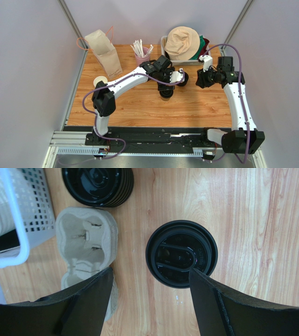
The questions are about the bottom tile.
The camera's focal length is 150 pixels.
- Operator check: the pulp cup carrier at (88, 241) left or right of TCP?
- Left
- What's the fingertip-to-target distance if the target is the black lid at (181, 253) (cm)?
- ~5.1 centimetres
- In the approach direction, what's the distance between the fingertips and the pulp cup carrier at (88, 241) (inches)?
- ~5.0 inches
